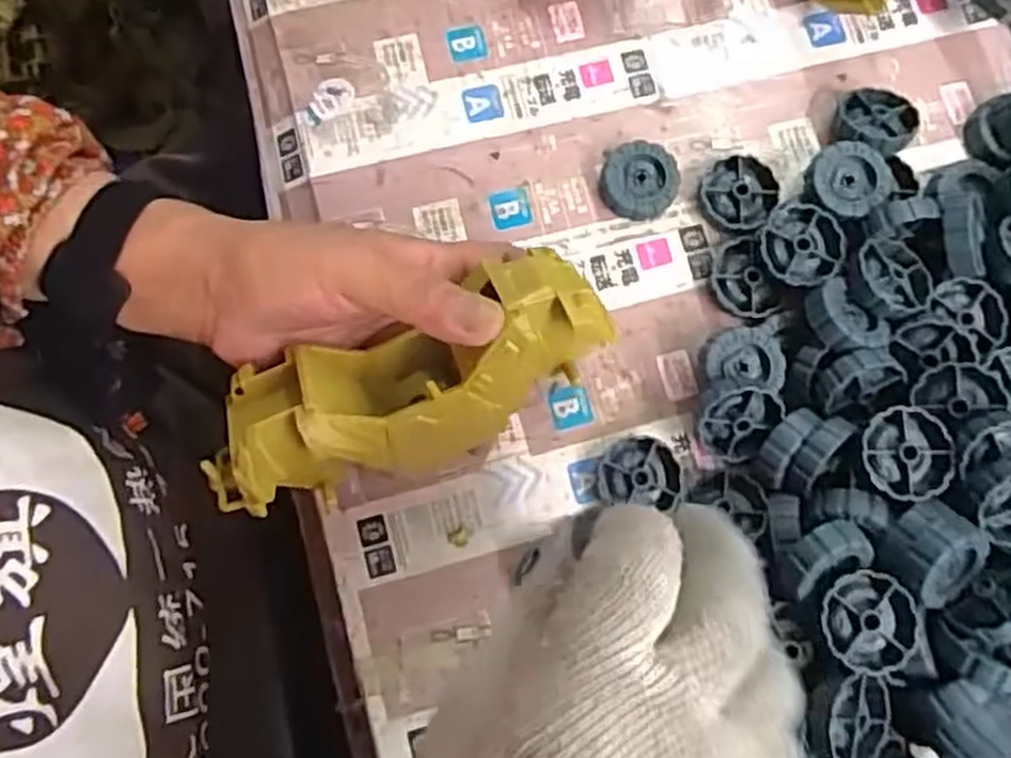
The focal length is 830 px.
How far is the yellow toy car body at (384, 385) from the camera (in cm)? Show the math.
Endpoints: (208, 482), (605, 306)
Real size ≈ 18.0 cm
Size in pixels = √((605 − 208)² + (482 − 306)²) = 434 px
Distance from the camera = focal length × real size / size in pixels = 830 × 18.0 / 434 = 34.4 cm
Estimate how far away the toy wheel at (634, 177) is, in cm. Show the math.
Endpoints: (597, 181), (681, 181)
Real size ≈ 4.2 cm
Size in pixels = 681 − 597 = 84 px
Distance from the camera = focal length × real size / size in pixels = 830 × 4.2 / 84 = 41.5 cm
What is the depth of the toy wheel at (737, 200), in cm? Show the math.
Endpoints: (695, 195), (779, 195)
Real size ≈ 4.2 cm
Size in pixels = 779 − 695 = 84 px
Distance from the camera = focal length × real size / size in pixels = 830 × 4.2 / 84 = 41.5 cm
